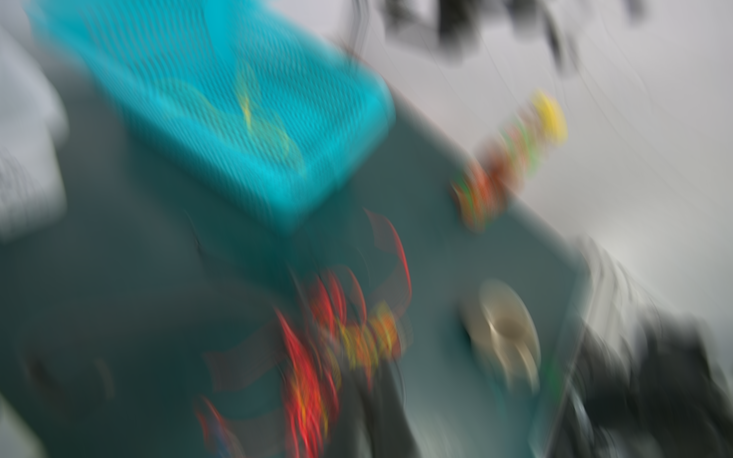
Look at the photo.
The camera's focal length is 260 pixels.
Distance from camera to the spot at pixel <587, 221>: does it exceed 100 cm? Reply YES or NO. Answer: NO.
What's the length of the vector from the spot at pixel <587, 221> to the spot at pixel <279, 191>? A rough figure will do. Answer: 58 cm.
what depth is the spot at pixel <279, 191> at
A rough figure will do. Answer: 24 cm.
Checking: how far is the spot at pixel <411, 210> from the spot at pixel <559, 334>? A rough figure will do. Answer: 27 cm.
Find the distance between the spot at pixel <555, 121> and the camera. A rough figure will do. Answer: 31 cm.
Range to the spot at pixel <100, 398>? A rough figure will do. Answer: 21 cm.
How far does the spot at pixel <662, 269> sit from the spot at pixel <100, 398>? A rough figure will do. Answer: 78 cm.
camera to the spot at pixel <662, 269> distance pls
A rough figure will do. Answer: 45 cm.
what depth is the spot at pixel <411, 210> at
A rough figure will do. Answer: 42 cm.
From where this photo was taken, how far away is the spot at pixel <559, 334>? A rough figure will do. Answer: 38 cm.
